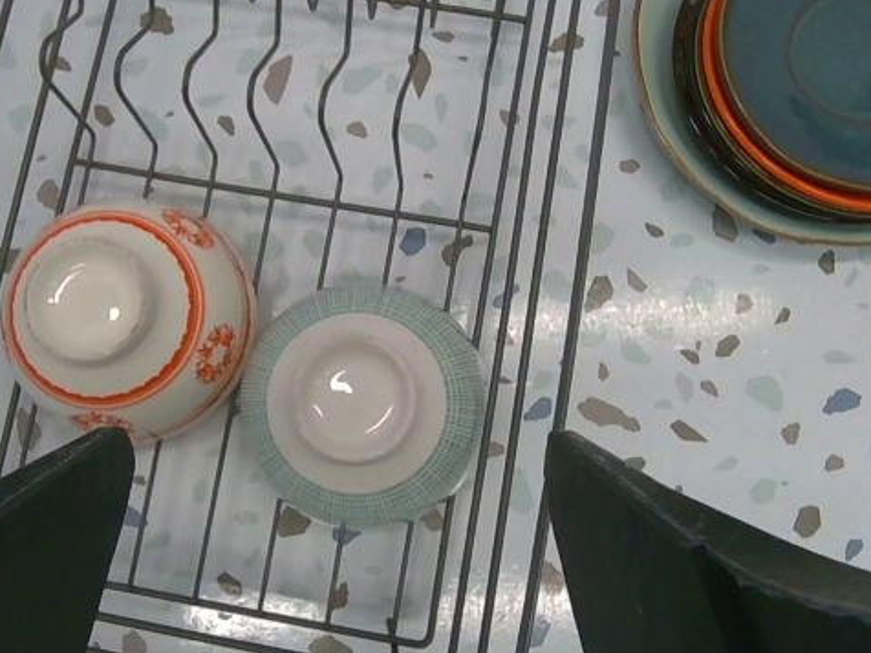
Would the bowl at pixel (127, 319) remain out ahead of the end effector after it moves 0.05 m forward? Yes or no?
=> yes
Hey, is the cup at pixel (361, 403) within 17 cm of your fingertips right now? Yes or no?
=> yes
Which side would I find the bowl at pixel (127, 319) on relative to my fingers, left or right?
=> Looks like left.
